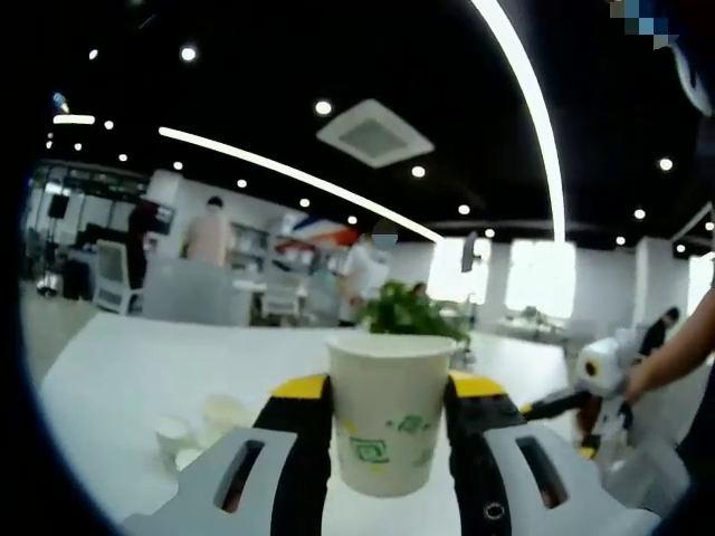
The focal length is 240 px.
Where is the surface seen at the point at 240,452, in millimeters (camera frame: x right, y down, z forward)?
(-44, 56, 48)

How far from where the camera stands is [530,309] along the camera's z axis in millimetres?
3693

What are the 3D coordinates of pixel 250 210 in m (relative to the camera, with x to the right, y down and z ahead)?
(-2.860, -1.397, 4.518)

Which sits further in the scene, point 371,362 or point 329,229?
point 329,229

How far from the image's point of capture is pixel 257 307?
2612 millimetres

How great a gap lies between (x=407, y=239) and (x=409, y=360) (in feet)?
22.65

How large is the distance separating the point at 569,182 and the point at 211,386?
414.2cm

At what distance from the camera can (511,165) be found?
8.781 feet

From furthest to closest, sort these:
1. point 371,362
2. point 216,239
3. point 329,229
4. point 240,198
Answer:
point 329,229 > point 240,198 > point 216,239 > point 371,362

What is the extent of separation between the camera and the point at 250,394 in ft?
1.41

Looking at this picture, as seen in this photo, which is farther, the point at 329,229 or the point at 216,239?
the point at 329,229

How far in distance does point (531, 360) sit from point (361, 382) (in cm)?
135.2

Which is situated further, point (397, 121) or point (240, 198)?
point (240, 198)

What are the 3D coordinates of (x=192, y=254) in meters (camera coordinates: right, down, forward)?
(-1.749, -0.188, 1.688)

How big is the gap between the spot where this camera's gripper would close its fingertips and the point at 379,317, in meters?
0.63

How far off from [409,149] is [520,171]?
171.5 centimetres

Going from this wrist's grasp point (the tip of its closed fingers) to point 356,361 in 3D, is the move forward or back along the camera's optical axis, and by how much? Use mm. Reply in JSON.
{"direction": "back", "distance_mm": 41}

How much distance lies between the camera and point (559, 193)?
2.43 meters

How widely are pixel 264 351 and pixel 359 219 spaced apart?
6.09 metres

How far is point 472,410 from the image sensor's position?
0.07 meters

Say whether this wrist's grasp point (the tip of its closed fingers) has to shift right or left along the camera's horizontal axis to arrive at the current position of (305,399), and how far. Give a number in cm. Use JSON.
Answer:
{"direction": "left", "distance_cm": 2.8}

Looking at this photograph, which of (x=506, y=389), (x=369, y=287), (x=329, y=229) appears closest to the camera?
(x=506, y=389)

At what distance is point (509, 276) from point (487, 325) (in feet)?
4.13

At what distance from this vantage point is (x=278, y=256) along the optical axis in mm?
5020

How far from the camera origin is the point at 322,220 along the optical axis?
19.477 ft

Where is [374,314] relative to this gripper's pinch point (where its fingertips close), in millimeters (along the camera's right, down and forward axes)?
(-19, 79, 643)

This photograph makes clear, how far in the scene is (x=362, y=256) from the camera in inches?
66.40
